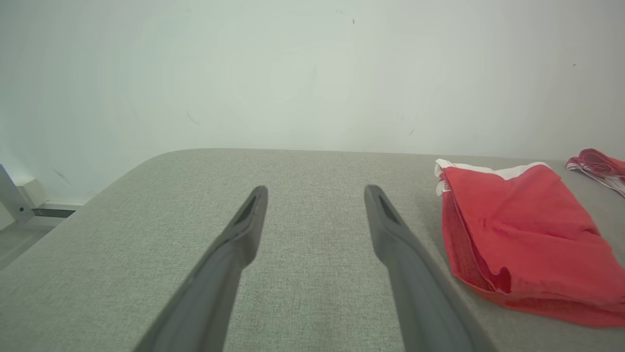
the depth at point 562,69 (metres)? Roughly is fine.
Somewhere near 0.57 metres.
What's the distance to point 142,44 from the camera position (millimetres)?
The depth is 533 millimetres.
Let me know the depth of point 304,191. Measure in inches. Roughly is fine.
Close to 13 inches.
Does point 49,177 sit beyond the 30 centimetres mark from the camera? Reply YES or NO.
YES
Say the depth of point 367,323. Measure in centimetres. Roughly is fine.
About 19 centimetres from the camera.
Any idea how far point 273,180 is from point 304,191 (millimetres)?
Around 60 millimetres, point to point.
